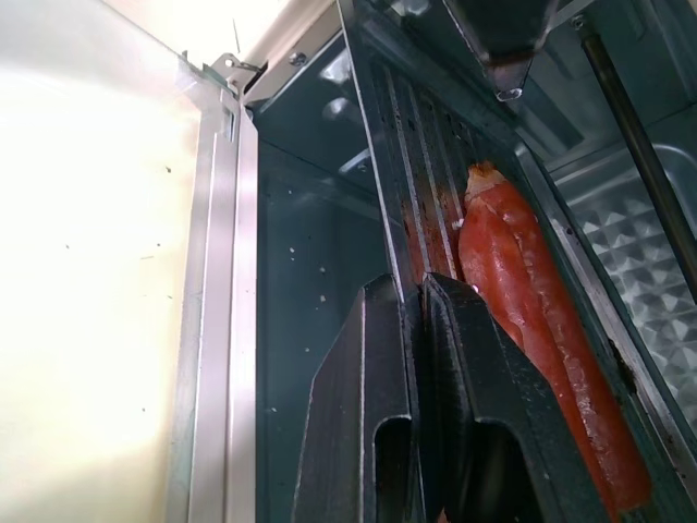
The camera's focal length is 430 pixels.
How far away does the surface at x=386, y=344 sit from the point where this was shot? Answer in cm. 6.9
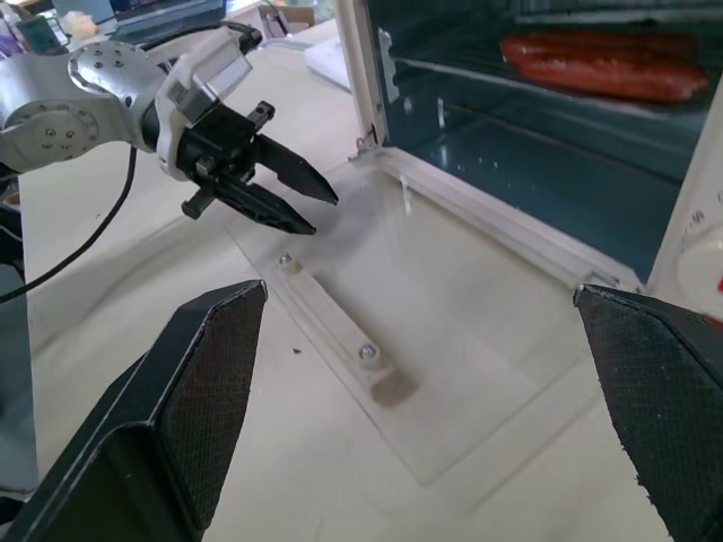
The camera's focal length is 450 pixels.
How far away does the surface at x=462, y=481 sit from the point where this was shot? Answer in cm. 20.6
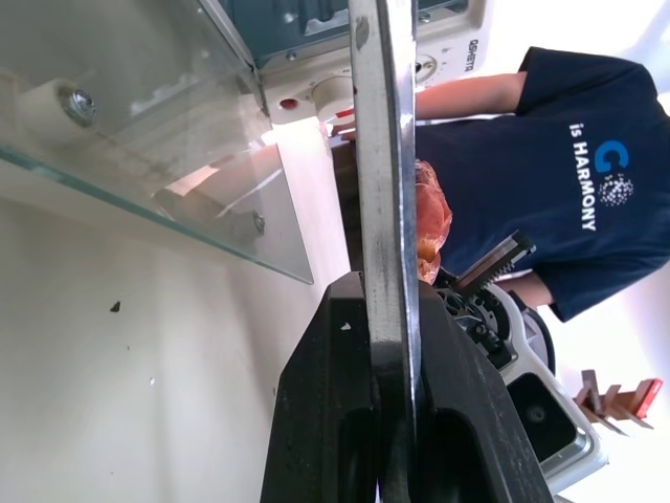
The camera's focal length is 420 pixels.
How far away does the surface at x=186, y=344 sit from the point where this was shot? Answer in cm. 20.0
